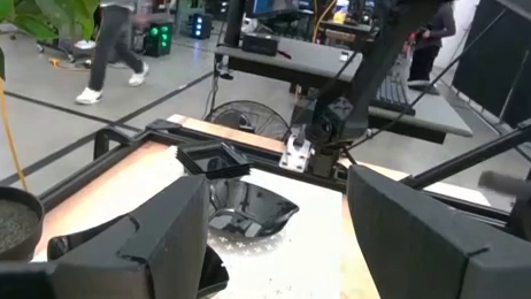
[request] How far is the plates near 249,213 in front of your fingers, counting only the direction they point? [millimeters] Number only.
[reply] 234
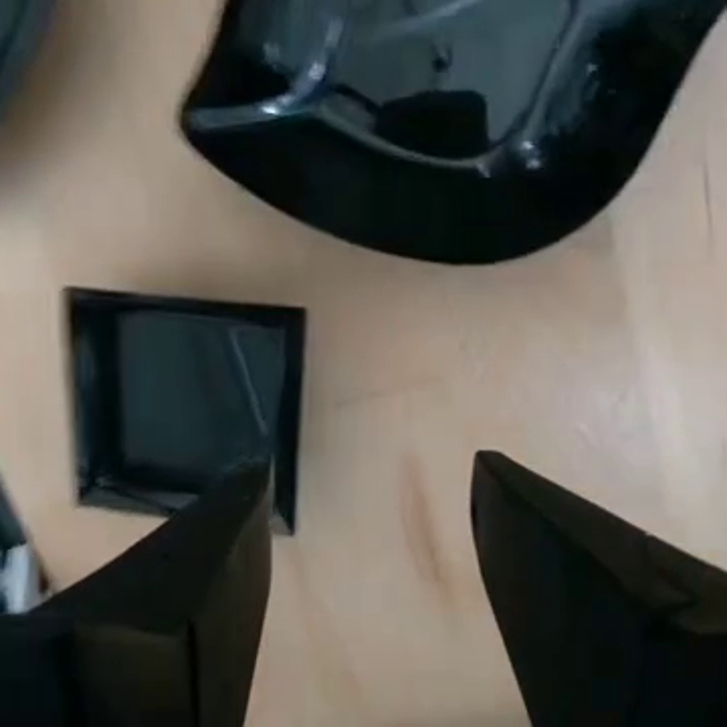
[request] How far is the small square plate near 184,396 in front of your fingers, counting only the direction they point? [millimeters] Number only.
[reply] 70
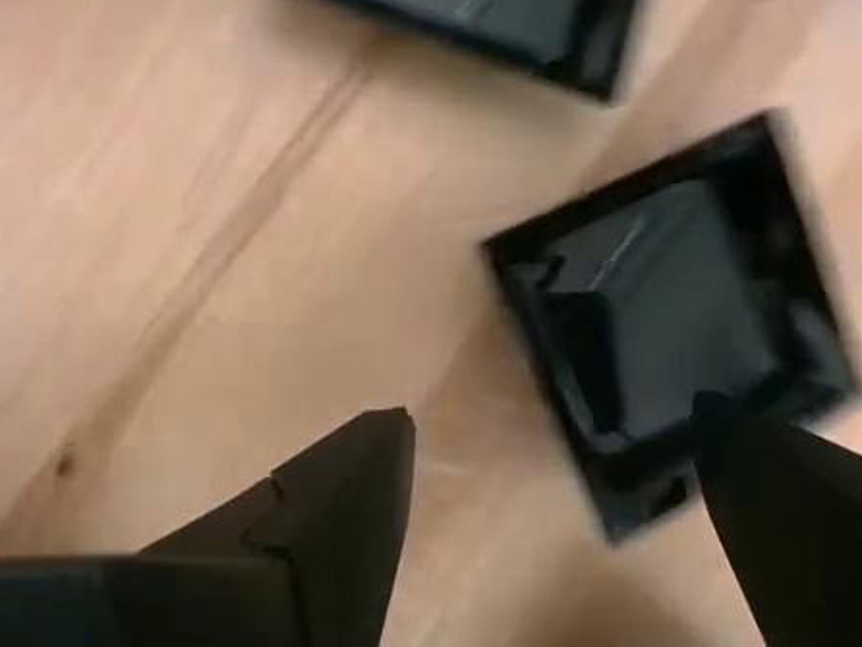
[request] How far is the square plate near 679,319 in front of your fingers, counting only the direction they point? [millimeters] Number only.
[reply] 21
